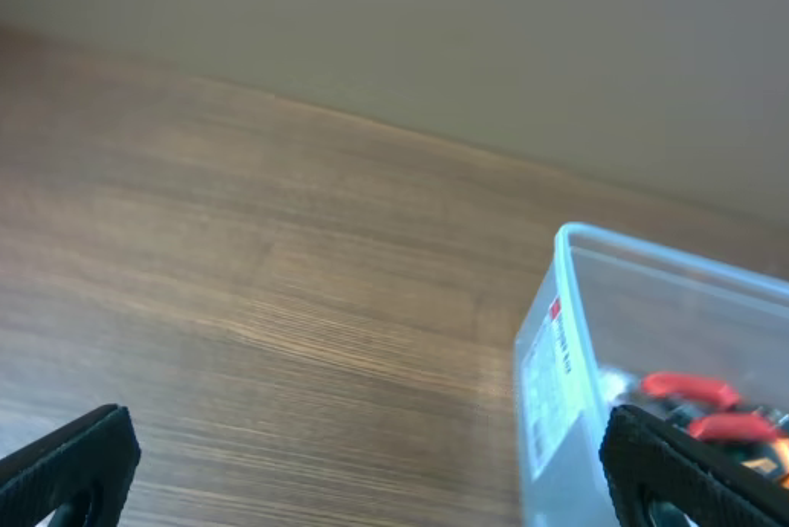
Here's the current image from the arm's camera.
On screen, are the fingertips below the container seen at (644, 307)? yes
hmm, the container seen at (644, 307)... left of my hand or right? right
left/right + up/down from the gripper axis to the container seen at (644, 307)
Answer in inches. right 6.9 and down 4.0
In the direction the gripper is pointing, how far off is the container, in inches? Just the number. 7.9
